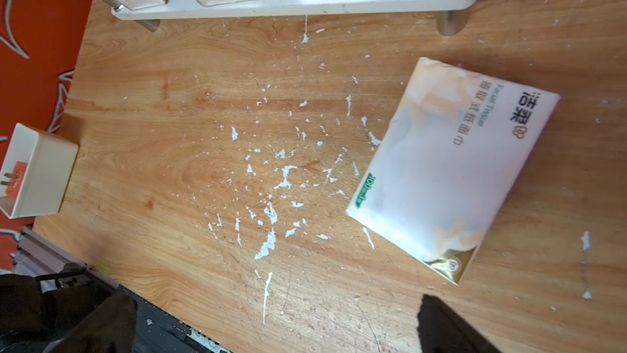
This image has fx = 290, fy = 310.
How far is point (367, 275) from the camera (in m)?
0.266
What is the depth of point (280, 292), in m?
0.305
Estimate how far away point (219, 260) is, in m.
0.351
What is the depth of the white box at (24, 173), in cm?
52.8
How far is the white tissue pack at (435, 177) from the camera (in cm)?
19.6
